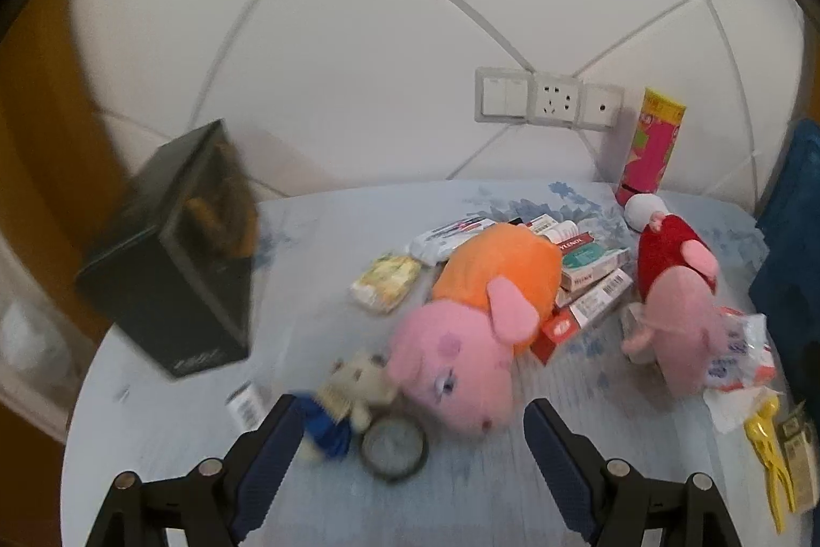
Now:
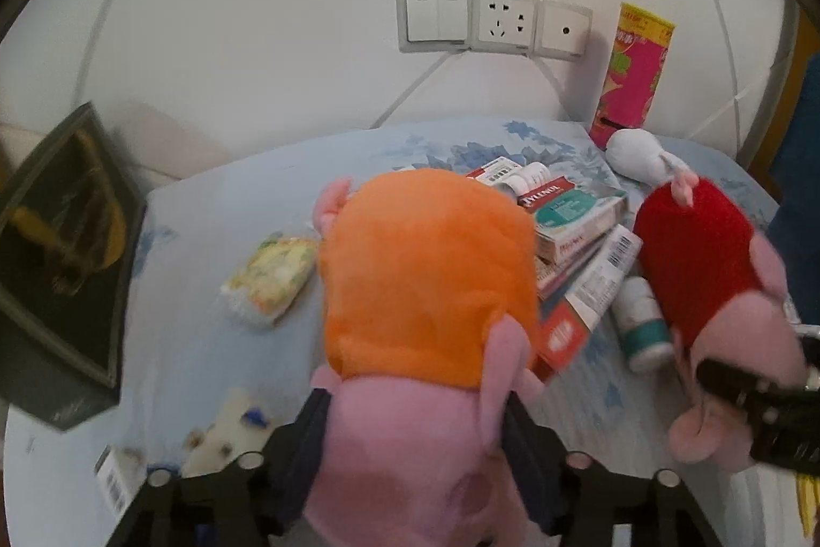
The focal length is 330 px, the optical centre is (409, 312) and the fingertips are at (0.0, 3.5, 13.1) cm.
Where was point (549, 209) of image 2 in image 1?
[572, 256]
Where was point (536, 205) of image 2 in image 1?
[564, 252]
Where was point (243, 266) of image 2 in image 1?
[366, 272]
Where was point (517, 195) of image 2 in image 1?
[553, 243]
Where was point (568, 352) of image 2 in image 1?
[564, 336]
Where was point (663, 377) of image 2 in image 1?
[646, 372]
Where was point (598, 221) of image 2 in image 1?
[604, 265]
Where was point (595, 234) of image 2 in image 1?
[602, 275]
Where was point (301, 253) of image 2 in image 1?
[409, 268]
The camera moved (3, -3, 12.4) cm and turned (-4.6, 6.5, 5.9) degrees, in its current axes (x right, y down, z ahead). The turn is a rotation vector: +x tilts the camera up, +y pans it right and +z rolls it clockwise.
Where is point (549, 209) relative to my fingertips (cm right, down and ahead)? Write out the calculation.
Match in image 1: (572, 256)
Lens distortion: too large to triangulate
Depth ~ 21.9 cm
Right of the camera ~ 10.3 cm
Down from the camera ~ -7.5 cm
From the fingertips = (right, down, depth) - fingertips = (10.3, -7.5, 21.9) - (0.0, 3.5, 13.1) = (10.3, -11.0, 8.8) cm
Between the fingers? no
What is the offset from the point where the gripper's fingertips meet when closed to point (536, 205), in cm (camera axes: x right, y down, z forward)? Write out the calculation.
Match in image 1: (564, 252)
Lens distortion: too large to triangulate
Depth ~ 22.8 cm
Right of the camera ~ 9.6 cm
Down from the camera ~ -8.1 cm
From the fingertips = (right, down, depth) - fingertips = (9.6, -8.1, 22.8) - (0.0, 3.5, 13.1) = (9.6, -11.6, 9.7) cm
Between the fingers? no
